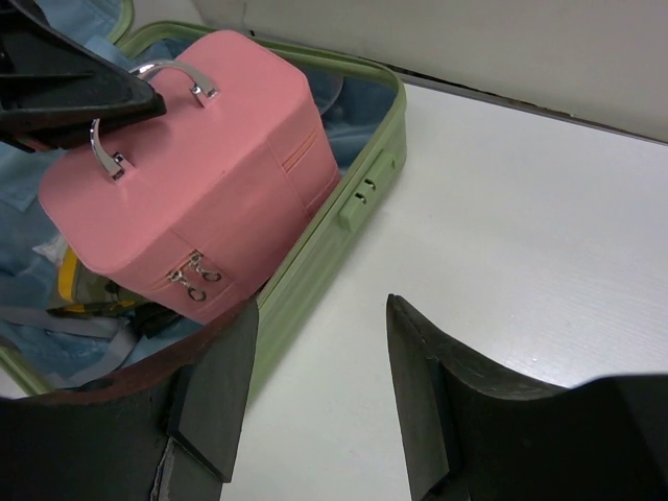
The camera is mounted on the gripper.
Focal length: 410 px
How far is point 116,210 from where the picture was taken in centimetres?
26.1cm.
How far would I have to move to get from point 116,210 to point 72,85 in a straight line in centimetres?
7.5cm.
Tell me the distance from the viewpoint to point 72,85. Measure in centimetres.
23.4cm.
